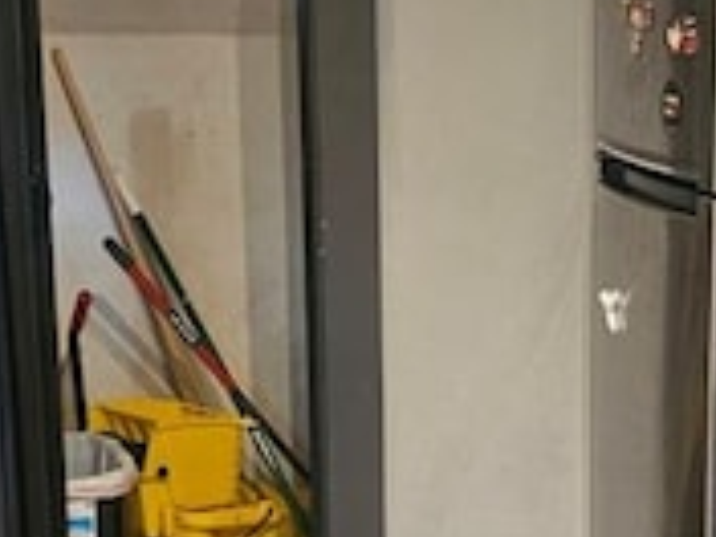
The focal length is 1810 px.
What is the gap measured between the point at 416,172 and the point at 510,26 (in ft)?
0.97

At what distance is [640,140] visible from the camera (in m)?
2.68

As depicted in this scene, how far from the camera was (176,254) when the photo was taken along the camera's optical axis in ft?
13.9

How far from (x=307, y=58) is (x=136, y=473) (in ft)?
3.26

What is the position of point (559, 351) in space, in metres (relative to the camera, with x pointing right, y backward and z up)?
(0.36, -3.23, -0.15)

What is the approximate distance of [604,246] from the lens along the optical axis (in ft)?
9.62

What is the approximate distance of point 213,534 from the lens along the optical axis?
363 centimetres

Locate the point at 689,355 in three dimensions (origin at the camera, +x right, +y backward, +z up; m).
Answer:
(0.46, -2.50, -0.12)

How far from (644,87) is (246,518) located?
1.42 meters

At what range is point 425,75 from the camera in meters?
3.13

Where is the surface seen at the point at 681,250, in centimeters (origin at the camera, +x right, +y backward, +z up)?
(45, -252, 3)

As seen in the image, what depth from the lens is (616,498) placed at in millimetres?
2936

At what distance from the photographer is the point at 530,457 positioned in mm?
3268

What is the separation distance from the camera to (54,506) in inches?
129

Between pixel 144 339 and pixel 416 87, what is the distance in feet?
4.53

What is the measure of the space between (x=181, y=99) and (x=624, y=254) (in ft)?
5.37

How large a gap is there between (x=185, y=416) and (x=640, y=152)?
1.44 meters

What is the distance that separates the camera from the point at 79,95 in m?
4.13
